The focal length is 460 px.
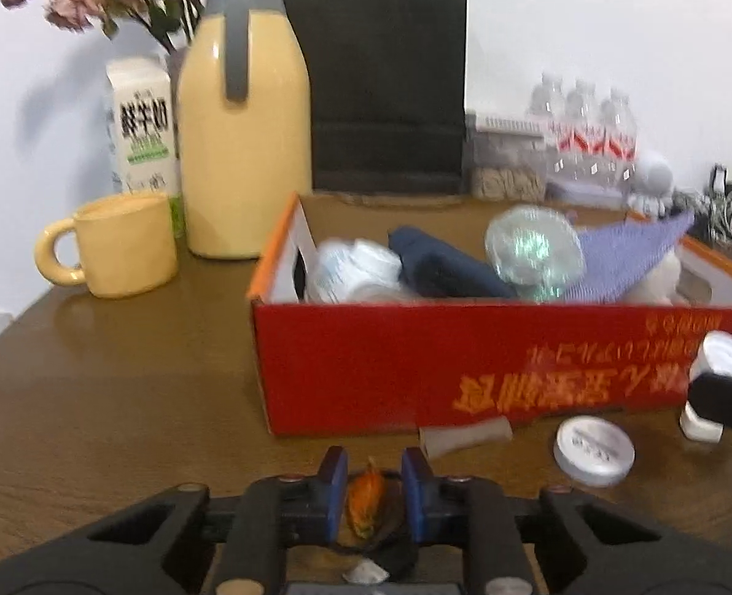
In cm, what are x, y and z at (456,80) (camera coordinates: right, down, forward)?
(11.1, -27.4, 52.2)

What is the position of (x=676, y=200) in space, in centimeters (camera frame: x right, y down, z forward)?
(54.7, -18.7, 66.8)

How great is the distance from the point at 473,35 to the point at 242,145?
426 mm

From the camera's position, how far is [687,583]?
4.4 cm

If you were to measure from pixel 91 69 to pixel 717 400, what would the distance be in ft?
2.709

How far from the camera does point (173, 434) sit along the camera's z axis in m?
0.212

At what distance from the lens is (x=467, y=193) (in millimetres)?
597

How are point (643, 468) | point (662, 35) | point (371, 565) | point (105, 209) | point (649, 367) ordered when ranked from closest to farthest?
1. point (371, 565)
2. point (643, 468)
3. point (649, 367)
4. point (105, 209)
5. point (662, 35)

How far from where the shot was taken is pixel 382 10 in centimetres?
49.4

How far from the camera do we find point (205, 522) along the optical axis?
8.3 cm

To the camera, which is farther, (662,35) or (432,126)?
(662,35)

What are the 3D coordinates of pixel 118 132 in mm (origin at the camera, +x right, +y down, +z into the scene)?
(-285, -198, 454)

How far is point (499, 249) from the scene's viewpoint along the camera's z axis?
0.849 feet

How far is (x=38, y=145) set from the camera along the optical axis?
0.605 metres

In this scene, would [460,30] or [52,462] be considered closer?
[52,462]

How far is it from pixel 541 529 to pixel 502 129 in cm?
51.9

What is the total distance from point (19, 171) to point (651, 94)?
1113 millimetres

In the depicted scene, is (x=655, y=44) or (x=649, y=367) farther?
(x=655, y=44)

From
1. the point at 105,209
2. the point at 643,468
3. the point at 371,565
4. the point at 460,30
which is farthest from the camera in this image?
the point at 460,30

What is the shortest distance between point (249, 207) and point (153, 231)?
0.097m

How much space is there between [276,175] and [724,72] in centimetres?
87.5

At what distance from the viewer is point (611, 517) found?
0.073m

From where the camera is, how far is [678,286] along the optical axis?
0.327 meters
